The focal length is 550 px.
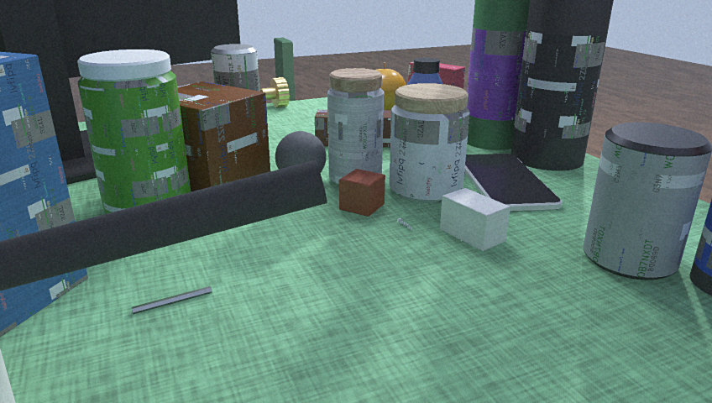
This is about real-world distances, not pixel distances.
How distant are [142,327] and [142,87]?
206 mm

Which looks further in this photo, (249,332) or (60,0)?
(60,0)

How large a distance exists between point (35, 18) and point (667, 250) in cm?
64.7

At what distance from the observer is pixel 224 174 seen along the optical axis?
571 millimetres

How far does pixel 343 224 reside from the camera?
52.8 cm

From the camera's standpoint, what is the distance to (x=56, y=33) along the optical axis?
0.609 metres

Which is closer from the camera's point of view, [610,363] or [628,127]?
[610,363]

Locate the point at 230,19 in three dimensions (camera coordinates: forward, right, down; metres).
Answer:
(0.768, -0.174, -0.251)

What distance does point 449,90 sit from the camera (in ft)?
1.846

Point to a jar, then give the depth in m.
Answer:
(428,141), 0.541 m

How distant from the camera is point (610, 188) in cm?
42.9

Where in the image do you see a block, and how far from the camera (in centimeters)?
[362, 192], 53.5 centimeters

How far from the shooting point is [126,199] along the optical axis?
0.505m

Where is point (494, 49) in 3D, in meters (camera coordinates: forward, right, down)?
(0.679, 0.169, -0.186)

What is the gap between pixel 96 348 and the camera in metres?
0.363

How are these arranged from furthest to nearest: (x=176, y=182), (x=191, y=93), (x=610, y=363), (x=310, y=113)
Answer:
(x=310, y=113), (x=191, y=93), (x=176, y=182), (x=610, y=363)

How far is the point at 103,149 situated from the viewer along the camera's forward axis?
0.489m

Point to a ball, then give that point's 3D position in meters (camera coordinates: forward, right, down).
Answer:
(300, 150), at (0.589, -0.059, -0.054)

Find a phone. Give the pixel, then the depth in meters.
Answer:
[510,182], 0.604 meters

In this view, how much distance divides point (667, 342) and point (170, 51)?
0.643 meters

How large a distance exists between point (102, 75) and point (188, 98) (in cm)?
11.2
